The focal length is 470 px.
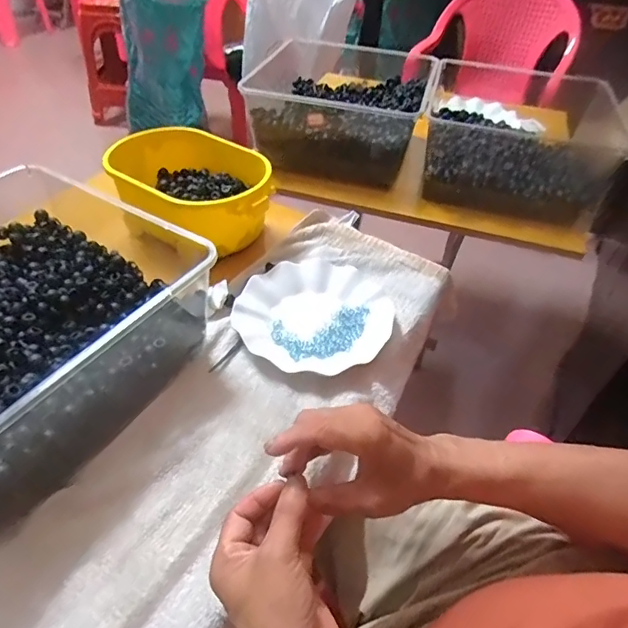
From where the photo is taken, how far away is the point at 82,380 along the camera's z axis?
0.405 meters

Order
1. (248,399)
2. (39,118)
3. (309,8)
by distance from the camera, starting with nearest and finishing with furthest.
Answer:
(248,399) → (309,8) → (39,118)

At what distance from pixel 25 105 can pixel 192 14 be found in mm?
1277

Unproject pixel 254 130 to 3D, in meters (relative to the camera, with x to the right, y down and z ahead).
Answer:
(-0.105, -0.322, 0.828)

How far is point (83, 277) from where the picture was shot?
0.512 metres

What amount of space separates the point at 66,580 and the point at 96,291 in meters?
0.275

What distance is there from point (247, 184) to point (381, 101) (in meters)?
0.379

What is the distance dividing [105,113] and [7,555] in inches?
81.51

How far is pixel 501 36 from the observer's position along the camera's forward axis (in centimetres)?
163.7

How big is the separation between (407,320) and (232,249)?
252 millimetres

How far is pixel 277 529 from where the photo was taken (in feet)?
1.062

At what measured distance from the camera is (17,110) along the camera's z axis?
219.9 centimetres

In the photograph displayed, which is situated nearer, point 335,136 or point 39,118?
point 335,136

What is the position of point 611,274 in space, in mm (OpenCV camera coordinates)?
(888, -119, 1408)

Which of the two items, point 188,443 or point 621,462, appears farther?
point 188,443

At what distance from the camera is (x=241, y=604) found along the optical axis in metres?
0.303

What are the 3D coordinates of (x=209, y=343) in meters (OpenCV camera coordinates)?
(-0.121, 0.034, 0.551)

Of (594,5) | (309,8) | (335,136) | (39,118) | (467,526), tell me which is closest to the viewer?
(467,526)

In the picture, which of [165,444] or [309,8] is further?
[309,8]

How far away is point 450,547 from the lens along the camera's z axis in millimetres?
438

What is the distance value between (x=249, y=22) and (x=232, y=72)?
43.6cm

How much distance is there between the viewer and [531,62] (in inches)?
67.09

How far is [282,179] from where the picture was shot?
2.720 ft
